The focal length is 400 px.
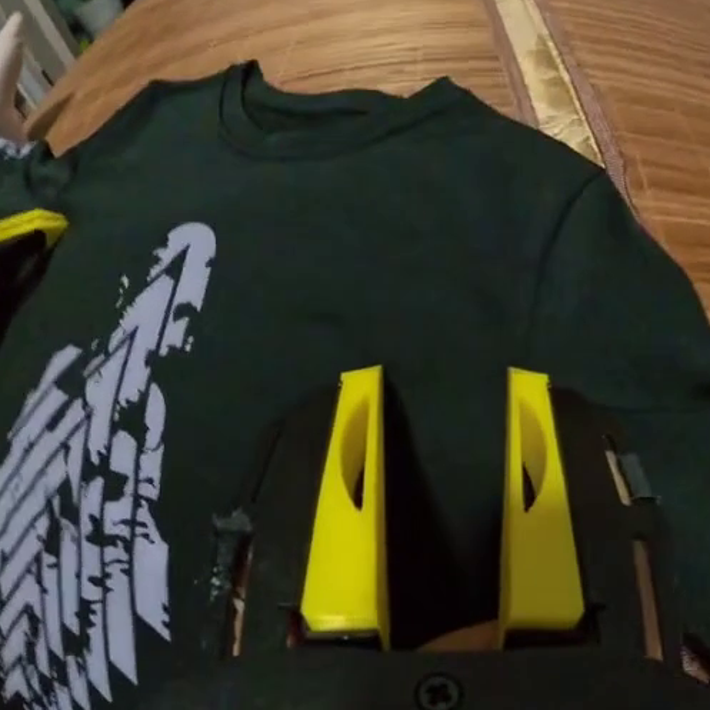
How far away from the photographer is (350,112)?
0.29 meters

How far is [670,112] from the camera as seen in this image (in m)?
0.24

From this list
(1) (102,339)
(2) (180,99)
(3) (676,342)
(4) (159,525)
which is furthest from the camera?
(2) (180,99)

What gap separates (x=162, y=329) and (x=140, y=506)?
114 mm

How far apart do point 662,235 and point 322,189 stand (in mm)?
230

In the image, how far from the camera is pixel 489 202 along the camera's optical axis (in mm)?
228

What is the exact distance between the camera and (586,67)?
0.28 metres

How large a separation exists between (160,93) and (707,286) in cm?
55.8

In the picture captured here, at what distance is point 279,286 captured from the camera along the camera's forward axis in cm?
24.8

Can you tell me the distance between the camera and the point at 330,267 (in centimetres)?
24.2

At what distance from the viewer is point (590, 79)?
0.884ft

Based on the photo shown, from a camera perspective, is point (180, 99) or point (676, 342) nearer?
point (676, 342)

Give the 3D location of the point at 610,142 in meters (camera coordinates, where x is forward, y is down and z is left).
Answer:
(0.235, -0.167, -0.181)

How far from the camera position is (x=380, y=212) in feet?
0.81

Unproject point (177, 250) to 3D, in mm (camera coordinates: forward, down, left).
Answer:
(287, -78, 135)

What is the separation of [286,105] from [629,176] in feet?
0.93

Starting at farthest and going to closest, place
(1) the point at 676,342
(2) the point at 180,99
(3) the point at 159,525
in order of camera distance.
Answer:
1. (2) the point at 180,99
2. (3) the point at 159,525
3. (1) the point at 676,342

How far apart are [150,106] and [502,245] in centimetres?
42.7

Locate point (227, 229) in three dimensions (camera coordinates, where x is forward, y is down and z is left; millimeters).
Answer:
(280, -89, 93)

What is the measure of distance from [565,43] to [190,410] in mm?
464

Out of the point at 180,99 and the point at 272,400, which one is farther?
the point at 180,99

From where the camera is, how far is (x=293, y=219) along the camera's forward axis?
265 millimetres

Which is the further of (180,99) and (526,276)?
(180,99)
